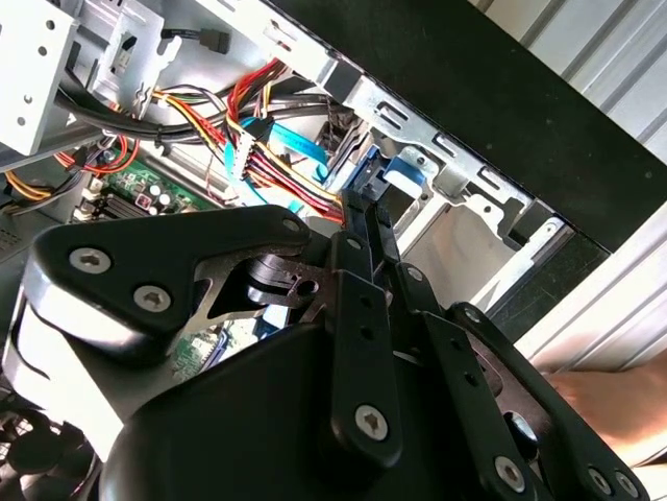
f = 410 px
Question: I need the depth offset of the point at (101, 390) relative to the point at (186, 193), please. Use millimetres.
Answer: approx. -263 mm

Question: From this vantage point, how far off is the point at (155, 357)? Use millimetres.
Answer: approx. 70 mm

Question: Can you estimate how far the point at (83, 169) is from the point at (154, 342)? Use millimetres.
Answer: approx. 271 mm

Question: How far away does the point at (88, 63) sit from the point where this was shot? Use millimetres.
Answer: approx. 291 mm

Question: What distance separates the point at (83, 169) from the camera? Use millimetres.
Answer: approx. 285 mm

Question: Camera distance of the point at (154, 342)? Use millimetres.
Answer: approx. 67 mm

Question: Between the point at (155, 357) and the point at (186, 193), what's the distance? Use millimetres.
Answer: approx. 277 mm

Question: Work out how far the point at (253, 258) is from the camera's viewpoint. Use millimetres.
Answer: approx. 107 mm

